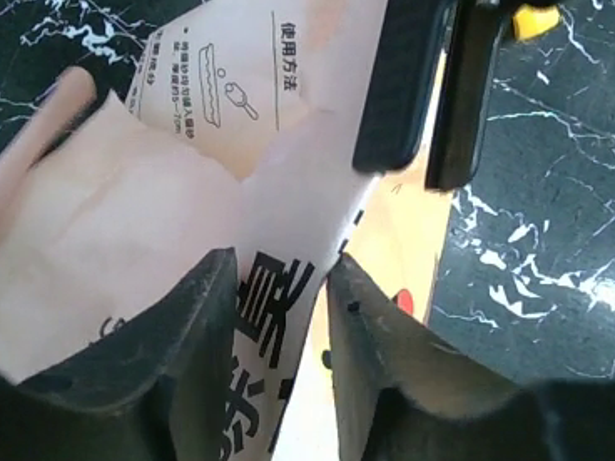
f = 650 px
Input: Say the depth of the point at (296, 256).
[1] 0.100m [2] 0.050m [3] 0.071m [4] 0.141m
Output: 4
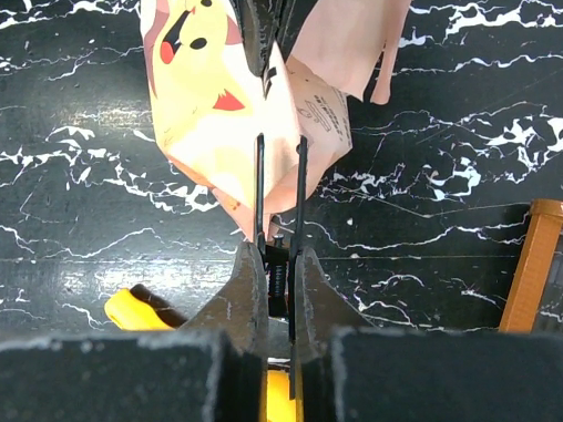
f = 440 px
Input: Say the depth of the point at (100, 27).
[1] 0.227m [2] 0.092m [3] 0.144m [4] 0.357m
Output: 4
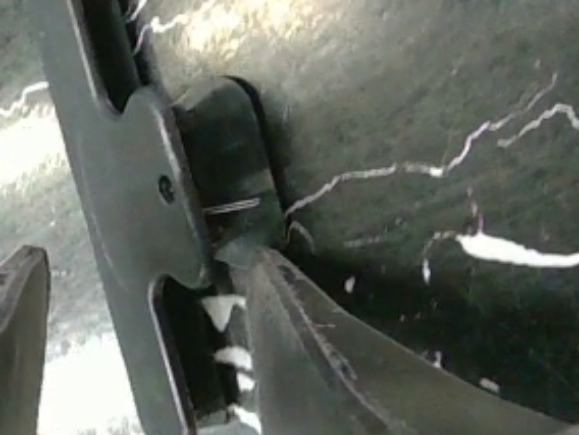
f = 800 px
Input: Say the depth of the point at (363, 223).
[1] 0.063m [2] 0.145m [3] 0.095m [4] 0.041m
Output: 2
